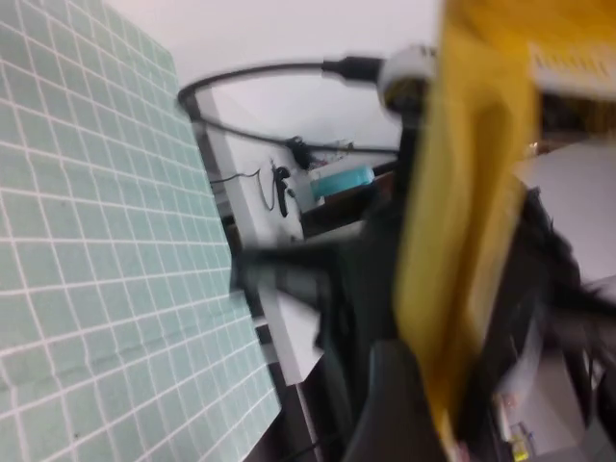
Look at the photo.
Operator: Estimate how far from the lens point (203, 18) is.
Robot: Approximately 31.8 in.
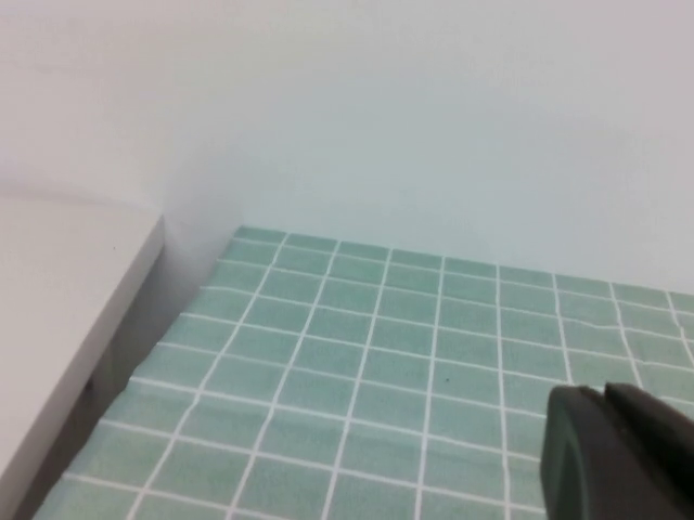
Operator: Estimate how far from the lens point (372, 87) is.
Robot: Approximately 22.3 in.
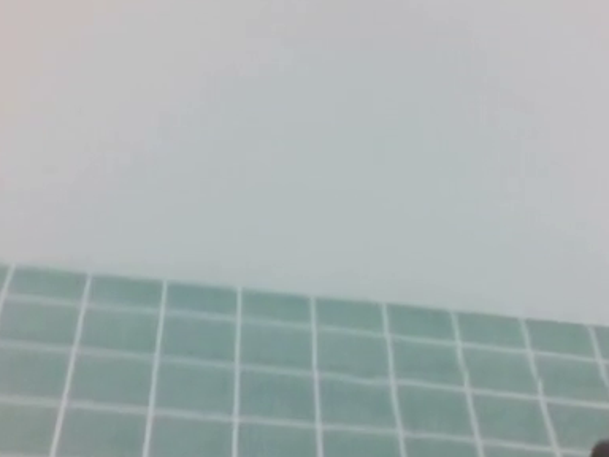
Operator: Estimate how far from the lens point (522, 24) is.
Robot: Approximately 21.7 in.
